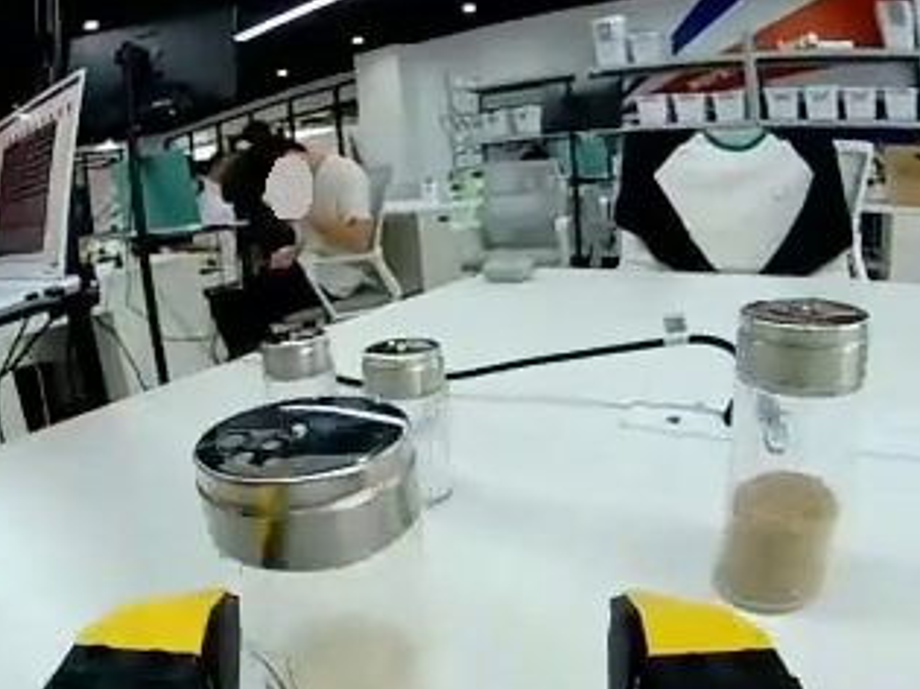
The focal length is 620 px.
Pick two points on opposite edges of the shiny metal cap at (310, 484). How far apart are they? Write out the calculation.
Physical size ≈ 4.7 cm
Endpoints: (204, 497), (416, 473)
Size in pixels = √((416 - 204)² + (497 - 473)²) = 213 px
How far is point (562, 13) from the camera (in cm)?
504.0
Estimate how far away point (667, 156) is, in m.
1.10
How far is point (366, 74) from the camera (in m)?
5.77
